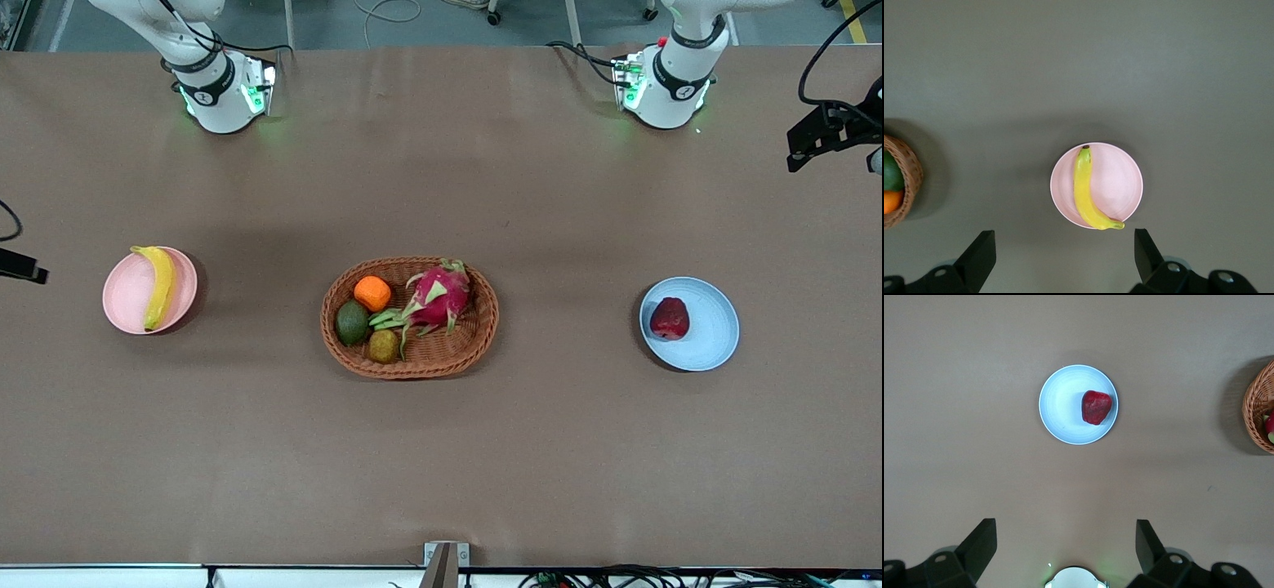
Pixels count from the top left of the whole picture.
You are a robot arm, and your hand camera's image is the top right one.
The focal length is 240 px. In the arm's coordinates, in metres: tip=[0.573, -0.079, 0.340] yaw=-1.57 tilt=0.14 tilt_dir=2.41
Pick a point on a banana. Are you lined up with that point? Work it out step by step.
Banana: at (1085, 196)
Spot straight below the gripper: (1089, 139)
Offset right in the picture ~ -0.007 m
Offset up in the picture ~ -0.117 m
Picture right, in the arm's axes = (cos(yaw), sin(yaw)) = (cos(-1.57), sin(-1.57)) = (0.001, -1.000)
Picture up, in the arm's axes = (-sin(yaw), cos(yaw)) = (1.000, 0.001)
Move = offset right * picture right + offset up * picture up = -0.007 * (0.001, -1.000) + (-0.117) * (1.000, 0.001) = (-0.117, 0.007) m
Goal = tip + move = (0.573, -0.079) + (-0.117, 0.007) = (0.456, -0.072) m
Distance to move = sqrt((-0.117)**2 + 0.007**2) = 0.117 m
Lined up (within 0.02 m)? 0.117 >= 0.02, so no
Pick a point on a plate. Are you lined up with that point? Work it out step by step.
Plate: at (1121, 181)
Spot straight below the gripper: (1089, 139)
Offset right in the picture ~ 0.069 m
Offset up in the picture ~ -0.092 m
Picture right, in the arm's axes = (cos(yaw), sin(yaw)) = (cos(-1.57), sin(-1.57)) = (0.001, -1.000)
Picture up, in the arm's axes = (-sin(yaw), cos(yaw)) = (1.000, 0.001)
Move = offset right * picture right + offset up * picture up = 0.069 * (0.001, -1.000) + (-0.092) * (1.000, 0.001) = (-0.092, -0.069) m
Goal = tip + move = (0.573, -0.079) + (-0.092, -0.069) = (0.481, -0.148) m
Distance to move = sqrt((-0.092)**2 + (-0.069)**2) = 0.115 m
Lined up (within 0.02 m)? 0.115 >= 0.02, so no
